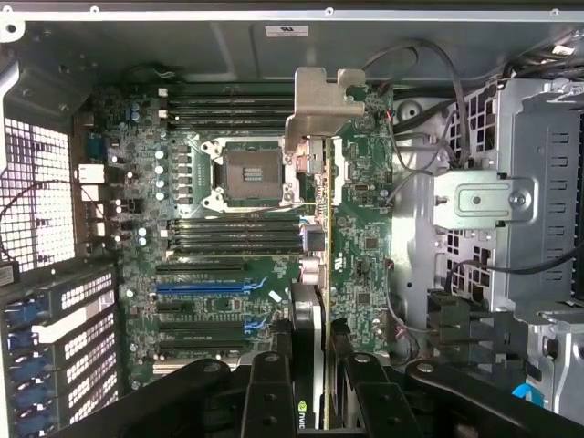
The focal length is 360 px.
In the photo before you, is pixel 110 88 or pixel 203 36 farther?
pixel 110 88

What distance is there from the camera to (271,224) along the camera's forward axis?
368 mm

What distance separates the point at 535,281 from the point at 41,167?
41.9 centimetres

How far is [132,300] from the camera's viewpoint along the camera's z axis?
373 millimetres

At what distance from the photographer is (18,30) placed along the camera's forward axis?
21.0cm

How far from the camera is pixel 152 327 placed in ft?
1.23

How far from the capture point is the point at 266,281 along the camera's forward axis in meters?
0.37

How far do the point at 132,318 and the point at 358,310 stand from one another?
0.777 feet

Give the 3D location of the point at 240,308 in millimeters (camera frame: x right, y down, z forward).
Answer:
(-53, 89, 376)

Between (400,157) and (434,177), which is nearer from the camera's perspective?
(434,177)

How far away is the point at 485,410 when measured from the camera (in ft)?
0.27

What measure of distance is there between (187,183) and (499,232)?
29.0 cm

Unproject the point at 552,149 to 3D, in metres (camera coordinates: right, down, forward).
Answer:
(0.217, -0.062, 0.294)

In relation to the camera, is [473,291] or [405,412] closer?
[405,412]

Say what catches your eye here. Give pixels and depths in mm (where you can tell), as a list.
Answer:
- gpu [318,265]
- CPU socket [252,172]: 363 mm
- metal drive cage [539,182]: 296 mm

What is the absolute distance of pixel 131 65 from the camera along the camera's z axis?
0.31 metres

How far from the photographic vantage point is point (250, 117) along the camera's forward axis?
0.36m

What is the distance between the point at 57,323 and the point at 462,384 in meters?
0.29
